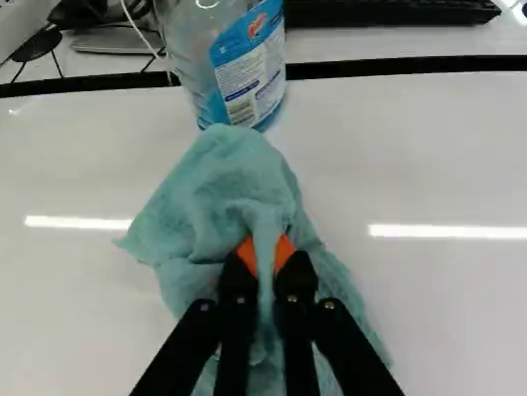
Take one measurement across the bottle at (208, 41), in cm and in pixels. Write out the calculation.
Real span ≈ 10.2 cm
Opposite edges: (166, 43), (283, 40)
Apparent span = √((283 - 166)² + (43 - 40)²) = 117 px
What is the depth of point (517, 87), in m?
0.279
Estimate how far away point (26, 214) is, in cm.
24.9
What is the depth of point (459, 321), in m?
0.178
